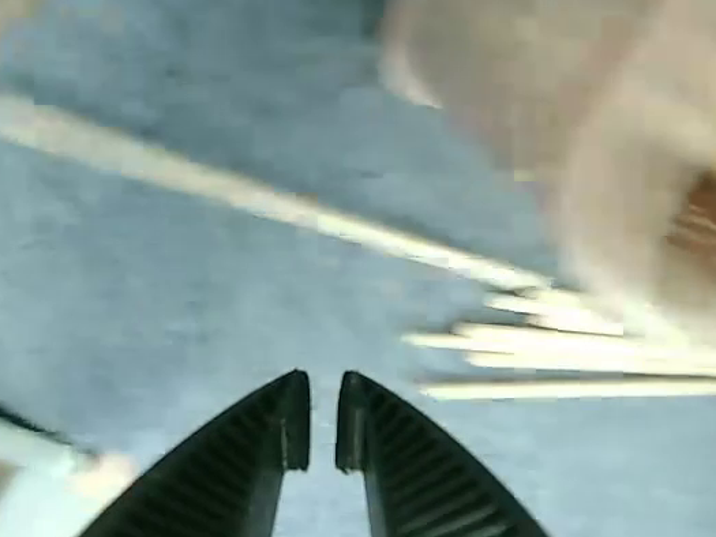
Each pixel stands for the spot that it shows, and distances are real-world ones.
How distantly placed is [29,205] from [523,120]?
0.552ft

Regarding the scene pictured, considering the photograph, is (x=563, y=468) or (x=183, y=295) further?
(x=563, y=468)

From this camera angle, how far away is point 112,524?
85mm

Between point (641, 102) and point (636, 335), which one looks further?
point (636, 335)

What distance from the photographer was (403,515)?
0.090m

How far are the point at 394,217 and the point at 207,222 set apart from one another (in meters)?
0.066

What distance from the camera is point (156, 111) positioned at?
0.644 ft

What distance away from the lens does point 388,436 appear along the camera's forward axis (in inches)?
4.32

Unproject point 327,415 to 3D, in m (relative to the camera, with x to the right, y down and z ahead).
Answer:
(-0.012, 0.061, 0.253)

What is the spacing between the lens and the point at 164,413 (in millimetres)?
242

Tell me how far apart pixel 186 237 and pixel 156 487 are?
5.24 inches

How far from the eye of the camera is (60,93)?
0.626 ft

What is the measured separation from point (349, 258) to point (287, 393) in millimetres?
111

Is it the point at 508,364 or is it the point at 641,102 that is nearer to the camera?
the point at 641,102

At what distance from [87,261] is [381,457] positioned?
150 millimetres

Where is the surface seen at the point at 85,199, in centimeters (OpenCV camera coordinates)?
(-9.0, -2.3, 20.4)

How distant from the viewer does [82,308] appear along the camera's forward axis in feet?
0.719

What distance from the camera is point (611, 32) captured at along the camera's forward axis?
200 millimetres

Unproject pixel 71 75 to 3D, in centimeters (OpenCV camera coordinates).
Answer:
(-8.7, -5.9, 18.9)

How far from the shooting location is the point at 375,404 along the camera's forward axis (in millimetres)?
120

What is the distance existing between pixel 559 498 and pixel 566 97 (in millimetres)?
191
